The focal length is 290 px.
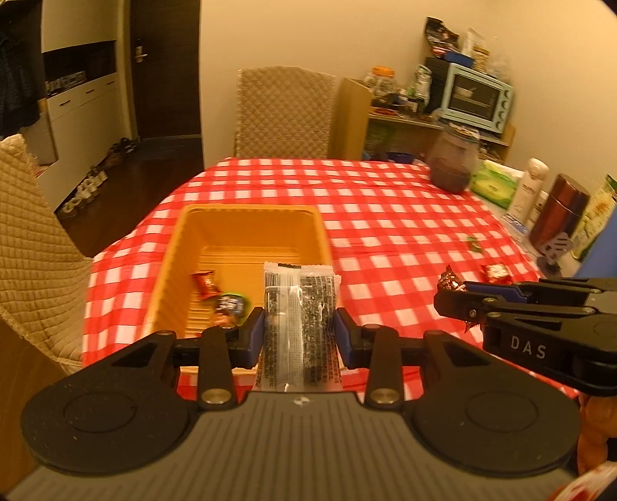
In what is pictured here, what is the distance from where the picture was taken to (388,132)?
60.00 inches

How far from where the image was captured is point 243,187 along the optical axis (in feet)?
2.037

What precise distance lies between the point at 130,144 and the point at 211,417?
3.281 metres

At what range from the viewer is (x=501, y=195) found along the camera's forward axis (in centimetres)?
68.5

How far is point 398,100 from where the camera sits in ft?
3.872

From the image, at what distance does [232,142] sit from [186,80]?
68.66 inches

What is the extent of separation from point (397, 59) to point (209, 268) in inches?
58.69

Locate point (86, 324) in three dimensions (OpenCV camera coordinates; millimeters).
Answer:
(-337, 128, 347)

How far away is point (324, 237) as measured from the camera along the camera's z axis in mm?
403

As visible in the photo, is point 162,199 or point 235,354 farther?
point 162,199

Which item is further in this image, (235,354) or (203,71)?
(203,71)

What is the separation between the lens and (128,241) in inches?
18.18

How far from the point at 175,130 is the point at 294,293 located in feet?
10.835

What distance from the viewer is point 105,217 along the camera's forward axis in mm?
1733

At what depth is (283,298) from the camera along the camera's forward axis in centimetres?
15.6

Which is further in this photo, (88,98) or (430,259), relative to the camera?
(88,98)

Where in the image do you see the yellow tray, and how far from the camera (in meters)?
[247,210], 0.439 meters

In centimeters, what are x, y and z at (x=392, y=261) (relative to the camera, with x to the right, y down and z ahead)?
(15.6, 3.1, 47.2)
